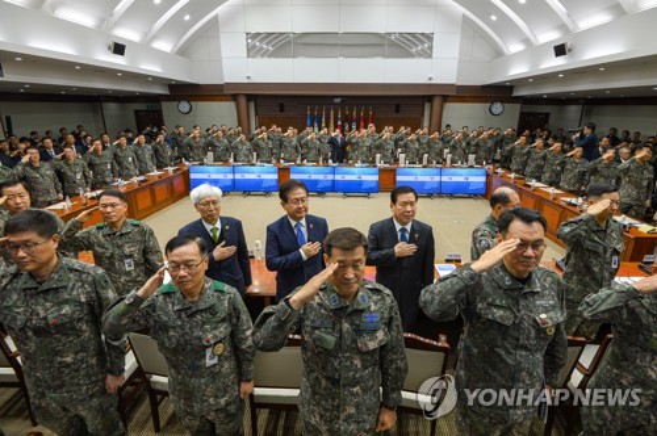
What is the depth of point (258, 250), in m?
3.77
